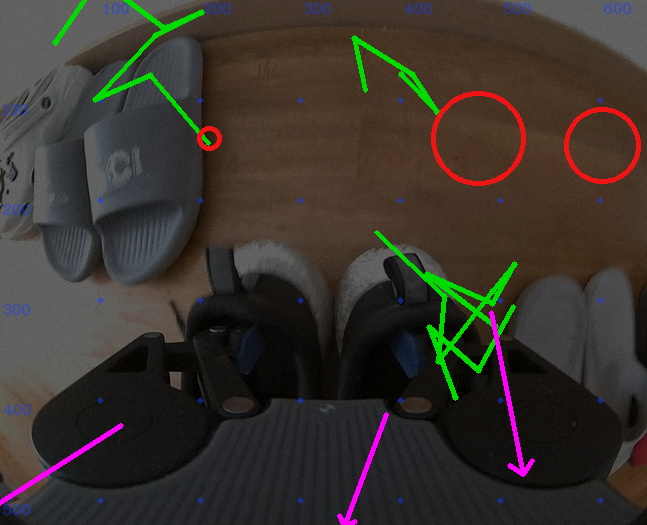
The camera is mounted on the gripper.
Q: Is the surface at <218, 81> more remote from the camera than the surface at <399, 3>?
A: Yes.
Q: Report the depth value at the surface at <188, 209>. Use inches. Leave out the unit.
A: 8.8
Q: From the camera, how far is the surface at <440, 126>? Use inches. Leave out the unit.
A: 9.0
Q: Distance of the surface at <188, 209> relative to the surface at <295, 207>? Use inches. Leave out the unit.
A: 3.4
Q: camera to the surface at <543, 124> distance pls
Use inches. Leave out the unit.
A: 8.7
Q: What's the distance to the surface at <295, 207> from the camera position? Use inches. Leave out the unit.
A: 9.2
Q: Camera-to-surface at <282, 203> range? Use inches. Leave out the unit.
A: 9.2
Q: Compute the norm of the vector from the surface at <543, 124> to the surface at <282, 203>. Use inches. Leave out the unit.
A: 10.2
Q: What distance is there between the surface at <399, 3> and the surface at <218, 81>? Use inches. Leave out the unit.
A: 7.6
